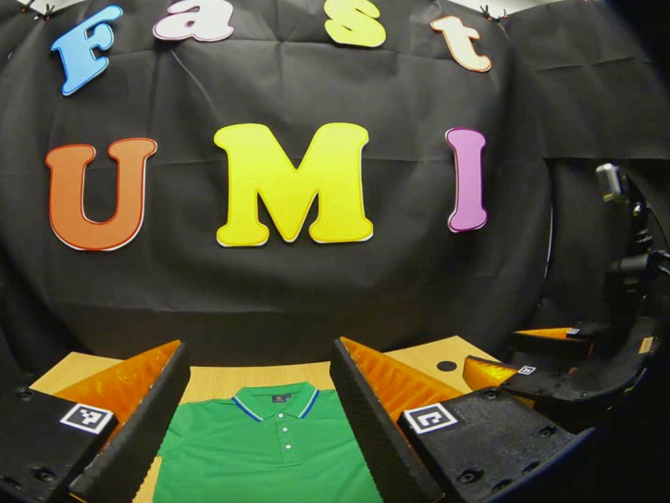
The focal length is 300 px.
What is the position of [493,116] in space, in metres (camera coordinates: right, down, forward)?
(0.503, -0.424, 0.706)

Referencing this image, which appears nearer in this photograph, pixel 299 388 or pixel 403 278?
pixel 299 388

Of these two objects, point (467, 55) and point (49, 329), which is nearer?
point (49, 329)

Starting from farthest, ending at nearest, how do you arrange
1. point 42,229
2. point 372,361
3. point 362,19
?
1. point 362,19
2. point 42,229
3. point 372,361

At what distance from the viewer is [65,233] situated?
18.26 inches

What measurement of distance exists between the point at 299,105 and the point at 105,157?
18.59 inches

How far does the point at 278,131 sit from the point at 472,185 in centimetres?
51.2

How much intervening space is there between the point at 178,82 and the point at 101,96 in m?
0.211

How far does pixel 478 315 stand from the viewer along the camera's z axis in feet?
2.628

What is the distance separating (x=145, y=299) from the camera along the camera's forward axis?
21.19 inches

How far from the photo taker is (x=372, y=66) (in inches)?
25.00

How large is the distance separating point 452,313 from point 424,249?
24.3cm

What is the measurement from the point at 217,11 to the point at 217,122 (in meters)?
0.428

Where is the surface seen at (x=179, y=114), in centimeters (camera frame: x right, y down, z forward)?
(-33.5, -34.8, 52.5)

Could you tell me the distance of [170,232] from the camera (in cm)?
54.4

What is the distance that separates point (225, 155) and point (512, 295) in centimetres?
92.8

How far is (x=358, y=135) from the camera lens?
0.620 meters

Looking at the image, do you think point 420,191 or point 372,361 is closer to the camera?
point 372,361

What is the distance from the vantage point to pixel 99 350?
0.525m

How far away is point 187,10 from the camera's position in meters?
0.477

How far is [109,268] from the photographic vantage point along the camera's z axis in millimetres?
507

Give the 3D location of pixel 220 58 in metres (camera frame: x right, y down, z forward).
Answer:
(-0.247, -0.524, 0.527)

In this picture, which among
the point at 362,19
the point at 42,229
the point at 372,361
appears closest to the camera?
the point at 372,361
